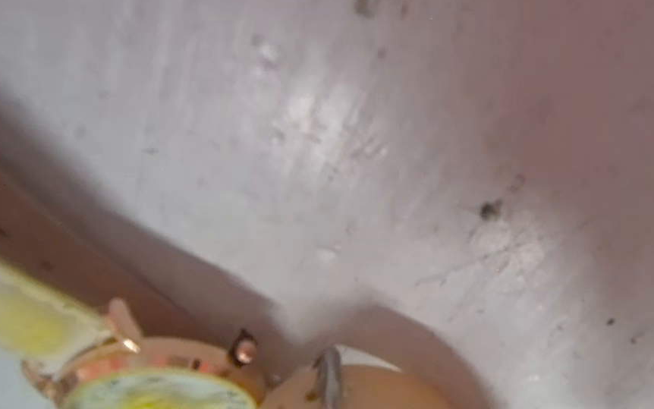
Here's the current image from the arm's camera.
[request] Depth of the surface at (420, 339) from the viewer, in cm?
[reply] 9.2 centimeters
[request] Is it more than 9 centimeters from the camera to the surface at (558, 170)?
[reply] No
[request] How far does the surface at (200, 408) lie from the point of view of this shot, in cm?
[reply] 9.5 centimeters
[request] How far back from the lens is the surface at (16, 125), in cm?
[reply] 8.7 centimeters
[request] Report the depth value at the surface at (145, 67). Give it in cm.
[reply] 7.7 centimeters
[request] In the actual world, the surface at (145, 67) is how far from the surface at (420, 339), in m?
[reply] 0.057 meters
